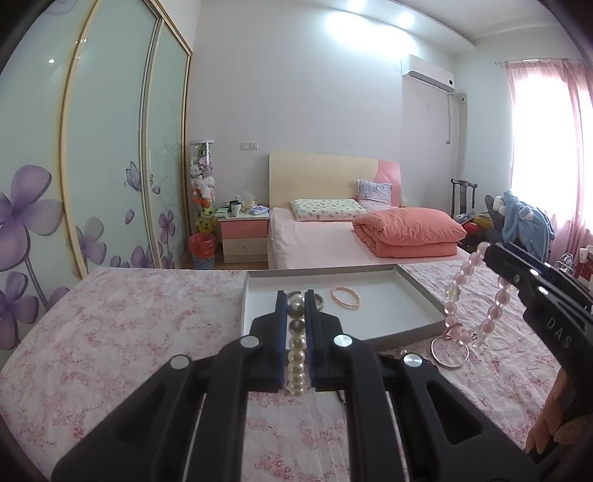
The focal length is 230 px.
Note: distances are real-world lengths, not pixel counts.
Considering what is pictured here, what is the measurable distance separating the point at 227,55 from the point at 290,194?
1714 mm

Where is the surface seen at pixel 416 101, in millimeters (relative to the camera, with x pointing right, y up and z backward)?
(1496, 1741, -2133)

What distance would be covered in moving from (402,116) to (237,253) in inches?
95.36

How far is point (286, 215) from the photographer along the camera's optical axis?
6.744ft

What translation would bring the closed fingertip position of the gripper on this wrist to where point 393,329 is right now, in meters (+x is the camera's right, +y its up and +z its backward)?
(0.155, -0.104, -0.189)

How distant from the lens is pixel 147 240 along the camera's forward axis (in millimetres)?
1372

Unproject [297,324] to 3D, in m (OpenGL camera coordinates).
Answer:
(0.001, -0.043, -0.114)

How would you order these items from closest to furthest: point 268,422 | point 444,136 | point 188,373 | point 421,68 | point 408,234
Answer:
point 188,373
point 268,422
point 408,234
point 421,68
point 444,136

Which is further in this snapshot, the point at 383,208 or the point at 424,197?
the point at 424,197

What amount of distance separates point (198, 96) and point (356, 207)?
6.440ft

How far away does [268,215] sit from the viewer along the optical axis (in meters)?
2.064

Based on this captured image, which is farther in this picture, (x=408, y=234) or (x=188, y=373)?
(x=408, y=234)

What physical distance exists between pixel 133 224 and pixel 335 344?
153.5 cm

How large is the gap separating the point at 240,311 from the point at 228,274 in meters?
0.134

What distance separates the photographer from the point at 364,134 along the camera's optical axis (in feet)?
7.294

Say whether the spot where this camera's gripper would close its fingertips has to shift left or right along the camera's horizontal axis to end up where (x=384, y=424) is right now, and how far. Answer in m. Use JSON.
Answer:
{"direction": "right", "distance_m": 0.023}

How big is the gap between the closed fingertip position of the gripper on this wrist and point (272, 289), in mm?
304

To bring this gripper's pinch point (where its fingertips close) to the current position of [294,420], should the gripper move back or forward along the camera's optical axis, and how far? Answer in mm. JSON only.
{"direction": "forward", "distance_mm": 55}

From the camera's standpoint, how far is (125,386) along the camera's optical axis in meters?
0.181

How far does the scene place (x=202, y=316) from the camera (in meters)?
0.343

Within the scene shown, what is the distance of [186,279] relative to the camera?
45.0 cm

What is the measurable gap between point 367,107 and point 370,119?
147 mm

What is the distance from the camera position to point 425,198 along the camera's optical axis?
2.597 metres

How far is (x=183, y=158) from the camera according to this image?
1980 mm

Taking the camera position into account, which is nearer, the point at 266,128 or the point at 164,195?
the point at 164,195

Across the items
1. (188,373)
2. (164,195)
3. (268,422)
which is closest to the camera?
(188,373)

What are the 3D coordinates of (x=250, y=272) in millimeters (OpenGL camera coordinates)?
(-86, -59, -430)
